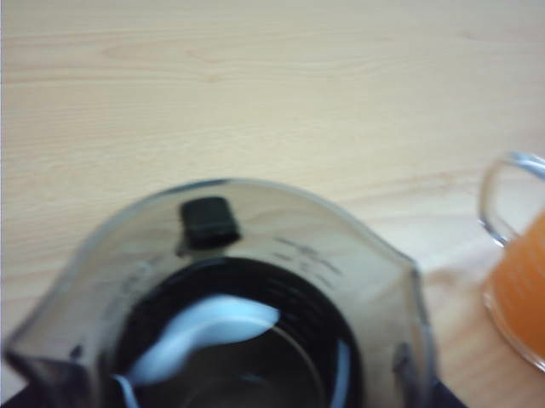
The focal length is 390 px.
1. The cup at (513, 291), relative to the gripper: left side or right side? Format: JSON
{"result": "right"}
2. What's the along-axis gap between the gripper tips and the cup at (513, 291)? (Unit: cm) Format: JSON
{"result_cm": 3.6}
